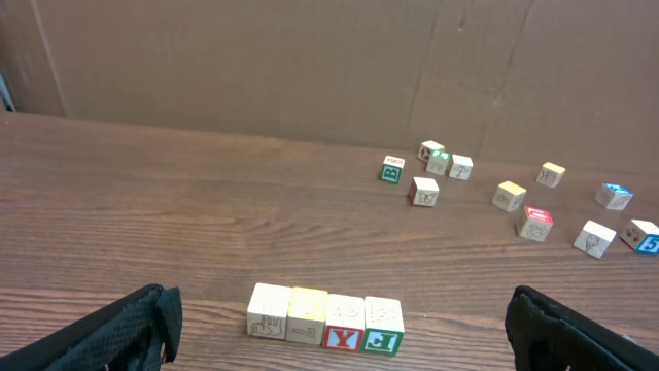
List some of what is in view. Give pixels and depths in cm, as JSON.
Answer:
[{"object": "cardboard wall", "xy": [308, 62], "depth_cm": 56.0}]

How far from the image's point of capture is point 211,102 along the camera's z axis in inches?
23.70

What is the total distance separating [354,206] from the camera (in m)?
0.45

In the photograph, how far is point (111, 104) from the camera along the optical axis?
0.62 metres

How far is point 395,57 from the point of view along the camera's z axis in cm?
55.2

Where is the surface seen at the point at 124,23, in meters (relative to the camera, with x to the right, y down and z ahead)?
(-0.342, -0.270, 0.548)

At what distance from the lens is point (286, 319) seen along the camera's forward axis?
255 millimetres

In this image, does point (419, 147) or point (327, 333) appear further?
point (419, 147)

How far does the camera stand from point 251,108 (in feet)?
1.98

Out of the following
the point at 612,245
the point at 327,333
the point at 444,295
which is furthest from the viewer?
the point at 612,245

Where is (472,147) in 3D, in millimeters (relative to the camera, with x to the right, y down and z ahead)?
(269, -73, 634)

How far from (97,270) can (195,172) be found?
0.20 meters

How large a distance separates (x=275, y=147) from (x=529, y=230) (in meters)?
0.40

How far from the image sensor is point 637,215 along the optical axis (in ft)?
1.69

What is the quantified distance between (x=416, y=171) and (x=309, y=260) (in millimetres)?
287

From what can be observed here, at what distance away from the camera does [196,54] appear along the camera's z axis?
56.3cm

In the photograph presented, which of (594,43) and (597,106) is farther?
(597,106)

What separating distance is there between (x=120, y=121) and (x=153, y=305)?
66.8cm
